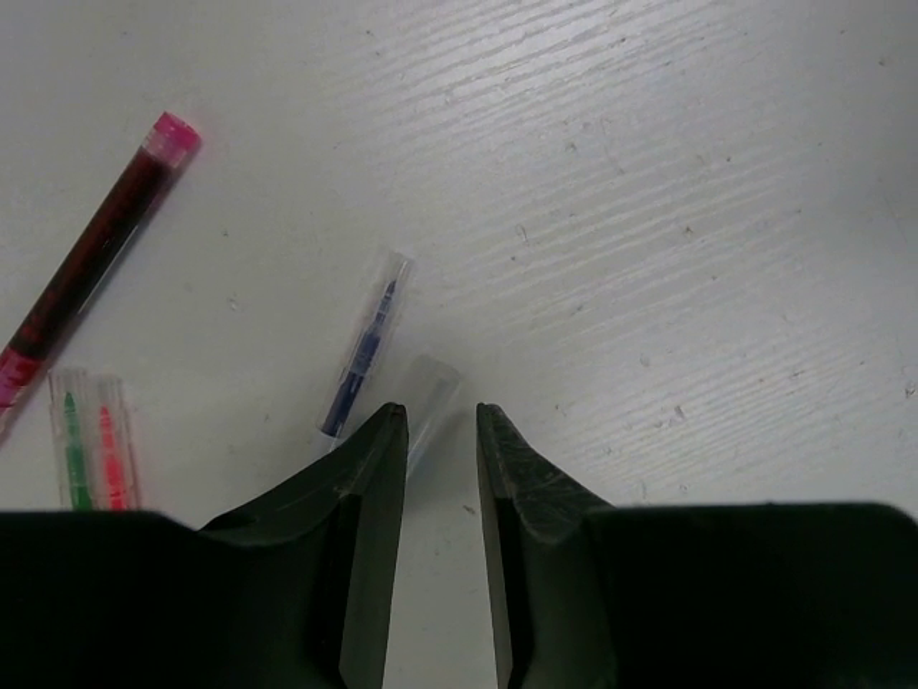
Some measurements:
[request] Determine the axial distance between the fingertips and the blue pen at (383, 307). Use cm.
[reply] About 2.5 cm.
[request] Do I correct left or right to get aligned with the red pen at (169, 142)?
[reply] Left.
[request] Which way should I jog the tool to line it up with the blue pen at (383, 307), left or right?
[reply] Left.
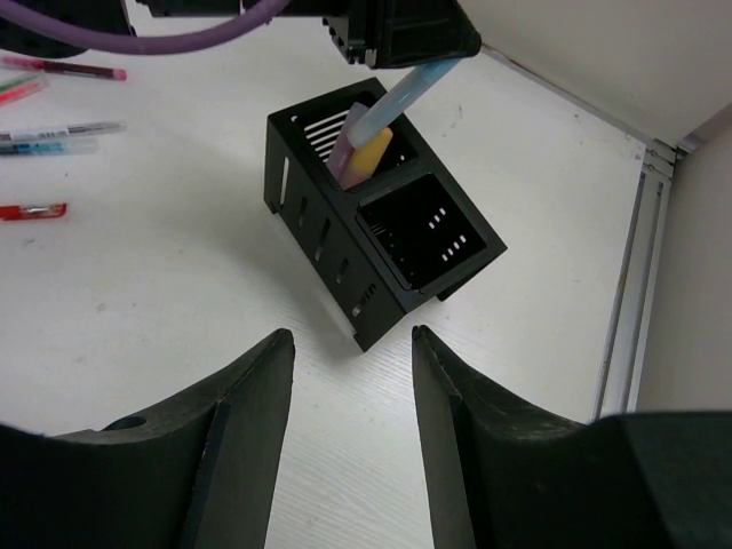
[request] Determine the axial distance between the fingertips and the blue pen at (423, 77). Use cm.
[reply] About 22.6 cm.
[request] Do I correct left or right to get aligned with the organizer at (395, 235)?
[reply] Right.
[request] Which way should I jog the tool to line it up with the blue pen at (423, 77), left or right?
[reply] Right.
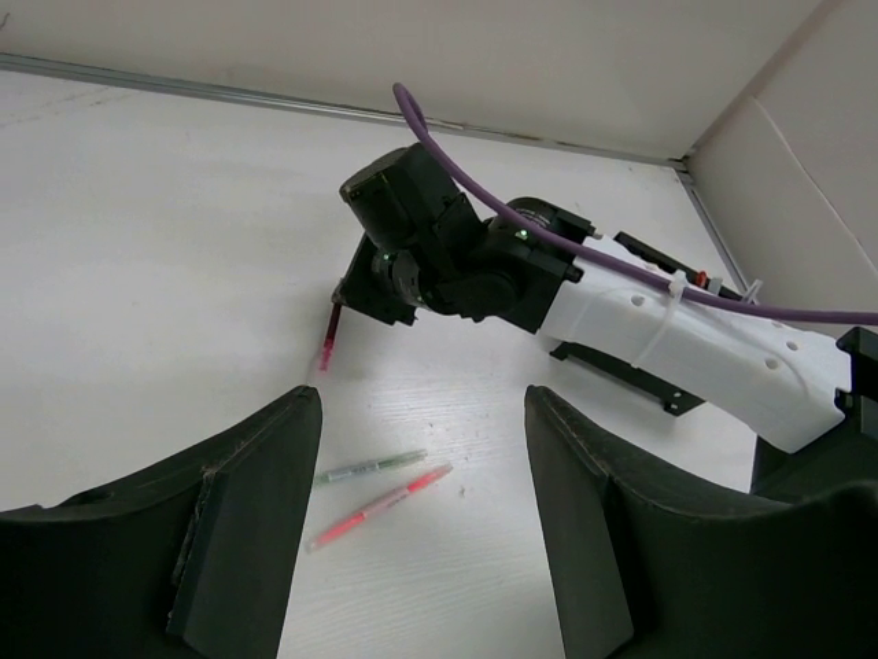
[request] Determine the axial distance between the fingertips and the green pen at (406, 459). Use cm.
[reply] About 15.7 cm.
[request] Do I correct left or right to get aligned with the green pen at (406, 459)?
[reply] Left.
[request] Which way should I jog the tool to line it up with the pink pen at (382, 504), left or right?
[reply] Left.
